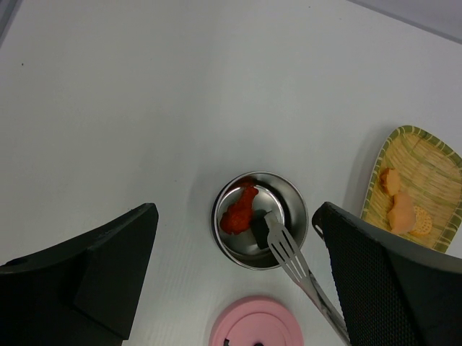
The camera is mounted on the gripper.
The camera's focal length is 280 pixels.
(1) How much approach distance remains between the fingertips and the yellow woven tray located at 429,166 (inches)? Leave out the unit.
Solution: 8.9
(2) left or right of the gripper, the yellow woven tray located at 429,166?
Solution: right
